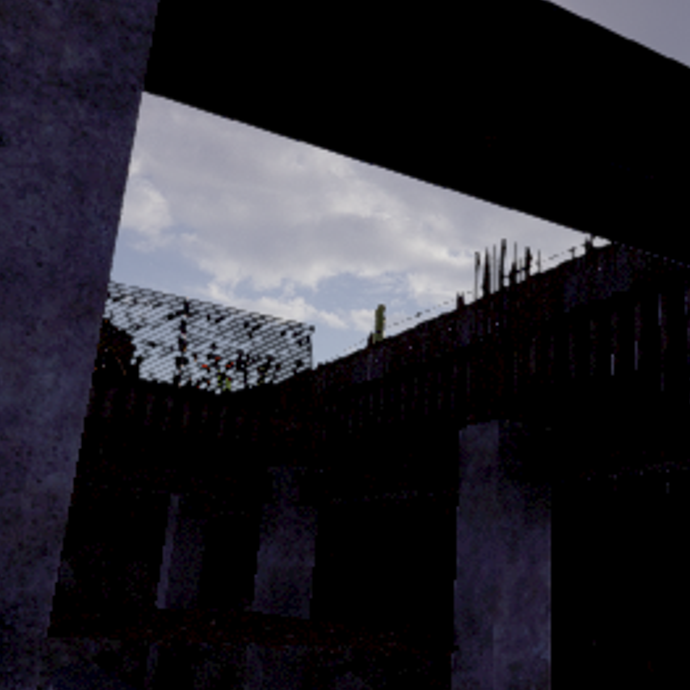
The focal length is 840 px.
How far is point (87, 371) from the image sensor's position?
3.73 ft

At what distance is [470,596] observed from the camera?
7551mm

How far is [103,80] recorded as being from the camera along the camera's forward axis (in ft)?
4.03

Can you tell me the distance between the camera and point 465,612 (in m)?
7.58

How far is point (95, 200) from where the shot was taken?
1.19m

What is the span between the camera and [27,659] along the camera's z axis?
104 centimetres

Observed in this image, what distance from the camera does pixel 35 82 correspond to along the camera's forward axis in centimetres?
118

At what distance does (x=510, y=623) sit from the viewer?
727cm

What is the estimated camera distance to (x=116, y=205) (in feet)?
3.94
